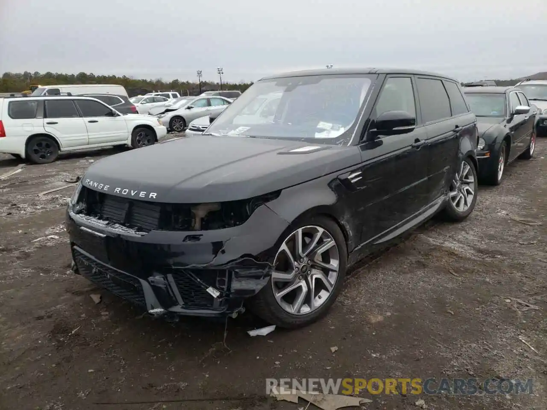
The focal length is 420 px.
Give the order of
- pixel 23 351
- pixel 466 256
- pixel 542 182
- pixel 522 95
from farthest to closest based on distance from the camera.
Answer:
pixel 522 95 → pixel 542 182 → pixel 466 256 → pixel 23 351

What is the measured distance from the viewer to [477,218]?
17.6ft

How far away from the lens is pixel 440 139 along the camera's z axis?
4.35 metres

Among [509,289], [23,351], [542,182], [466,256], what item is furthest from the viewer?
[542,182]

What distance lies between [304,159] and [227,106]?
6.27 feet

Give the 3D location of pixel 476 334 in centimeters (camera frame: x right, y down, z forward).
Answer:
(138, 88, 286)

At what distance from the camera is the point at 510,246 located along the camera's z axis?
4418 millimetres

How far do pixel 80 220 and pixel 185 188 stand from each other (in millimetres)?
929

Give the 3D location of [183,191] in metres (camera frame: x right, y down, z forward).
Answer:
(-0.52, -0.08, 2.44)

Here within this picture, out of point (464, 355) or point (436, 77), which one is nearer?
point (464, 355)

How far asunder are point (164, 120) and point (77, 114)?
6.80 meters

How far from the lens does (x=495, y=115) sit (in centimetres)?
771

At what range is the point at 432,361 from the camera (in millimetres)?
2584

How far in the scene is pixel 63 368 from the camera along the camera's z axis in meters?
2.59

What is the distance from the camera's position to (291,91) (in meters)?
3.88

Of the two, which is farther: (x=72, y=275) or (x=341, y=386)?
(x=72, y=275)

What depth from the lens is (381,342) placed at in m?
2.79

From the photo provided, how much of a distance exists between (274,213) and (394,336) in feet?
3.96

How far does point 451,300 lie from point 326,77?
2193mm

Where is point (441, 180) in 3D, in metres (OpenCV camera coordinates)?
(1.79, -0.26, 4.48)

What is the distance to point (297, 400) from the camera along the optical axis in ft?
7.59

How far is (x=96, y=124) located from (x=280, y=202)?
10.3m

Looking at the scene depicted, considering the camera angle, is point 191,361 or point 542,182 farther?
point 542,182
